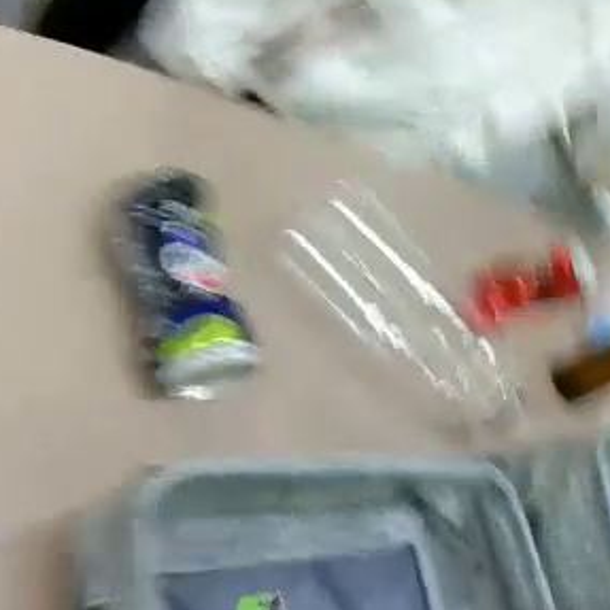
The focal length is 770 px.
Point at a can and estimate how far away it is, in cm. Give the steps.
Position in the image: (162, 234)
Edge pixels: (146, 179), (215, 396)
Span in the image = √((215 − 146)² + (396 − 179)²) = 228 px
Actual span ≈ 13.5 cm
Distance = focal length × actual span ÷ span in the image = 770 × 13.5 ÷ 228 = 45.6 cm
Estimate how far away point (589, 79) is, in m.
0.826
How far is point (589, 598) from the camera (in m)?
0.507
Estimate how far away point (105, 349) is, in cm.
42.3
